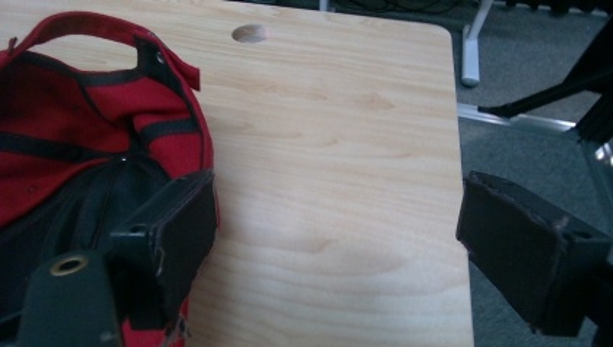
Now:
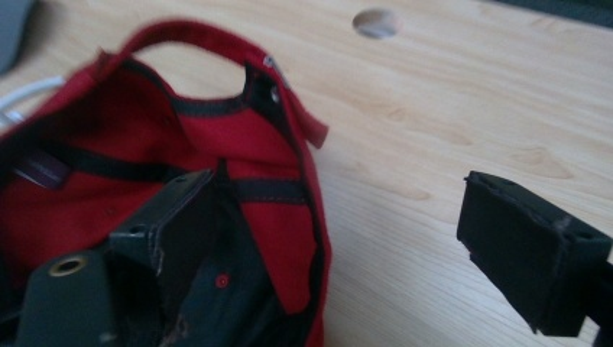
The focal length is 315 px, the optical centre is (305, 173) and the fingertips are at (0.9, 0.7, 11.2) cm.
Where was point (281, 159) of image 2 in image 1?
[173, 105]
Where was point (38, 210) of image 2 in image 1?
out of view
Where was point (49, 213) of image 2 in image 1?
out of view
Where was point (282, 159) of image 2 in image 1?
[175, 105]
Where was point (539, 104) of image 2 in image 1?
[370, 68]
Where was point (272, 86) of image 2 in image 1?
[157, 51]
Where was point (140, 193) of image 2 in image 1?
[60, 171]
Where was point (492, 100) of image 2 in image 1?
[338, 70]
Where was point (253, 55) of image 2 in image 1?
[139, 31]
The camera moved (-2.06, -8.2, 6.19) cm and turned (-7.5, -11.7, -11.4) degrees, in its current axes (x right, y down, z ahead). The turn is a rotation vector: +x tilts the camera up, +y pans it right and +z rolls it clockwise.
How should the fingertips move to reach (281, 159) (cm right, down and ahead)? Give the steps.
Match in image 1: (173, 105)
Lens distortion: small
Corrected for the turn = (173, 105) rotated by (7.5, 11.7, 11.4) degrees = (259, 47)
Parallax in y = 47 - 159 = -112 px
Pixels from centre = 47 - 173 = -126 px
Depth = (focal length · move down - pixels from centre · move ahead) / parallax = (315 · (-8.2) - (-126) · 6.19) / (-112) = (-2583 - (-779.94)) / (-112) = -1803.06 / (-112) = 16.1 cm
Right of the camera = (x - centre x) · depth / focal length = (281 - 305) · 16.1 / 315 = -1.2 cm
Down from the camera = (y - centre y) · depth / focal length = (159 - 173) · 16.1 / 315 = -0.7 cm
Offset = (right, down, depth) - fingertips = (-1.2, -0.7, 16.1) - (0.9, 0.7, 11.2) = (-2.1, -1.4, 4.9) cm
Is that point where the fingertips would close? no
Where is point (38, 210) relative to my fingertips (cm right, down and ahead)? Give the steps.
Match in image 1: out of view, so can't triangulate
Depth by eye ≈ 19.1 cm
Right of the camera ≈ -16.4 cm
Down from the camera ≈ 2.3 cm
Offset = (right, down, depth) - fingertips = (-16.4, 2.3, 19.1) - (0.9, 0.7, 11.2) = (-17.3, 1.6, 7.9) cm
Is that point where the fingertips would close? no
